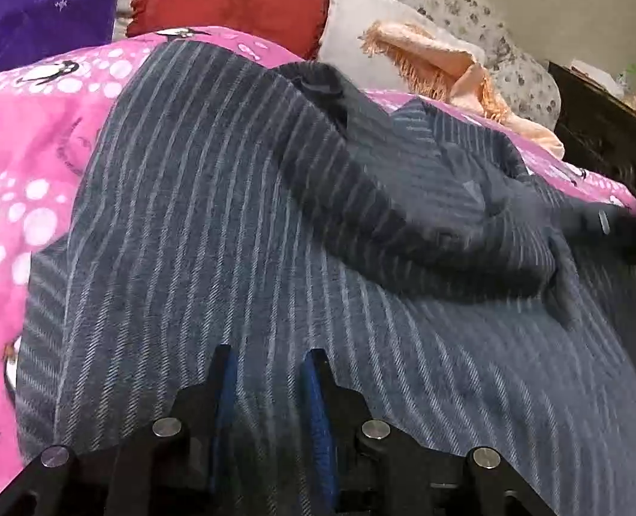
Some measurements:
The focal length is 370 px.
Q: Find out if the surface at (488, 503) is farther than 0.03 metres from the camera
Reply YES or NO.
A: YES
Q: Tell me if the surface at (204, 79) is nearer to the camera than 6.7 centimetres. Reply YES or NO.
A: NO
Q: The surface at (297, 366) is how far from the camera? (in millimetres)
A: roughly 123 millimetres
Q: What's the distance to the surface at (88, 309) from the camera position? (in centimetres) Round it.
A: roughly 10 centimetres
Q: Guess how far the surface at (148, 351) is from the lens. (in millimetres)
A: roughly 104 millimetres
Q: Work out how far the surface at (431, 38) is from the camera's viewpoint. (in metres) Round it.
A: roughly 0.62 metres
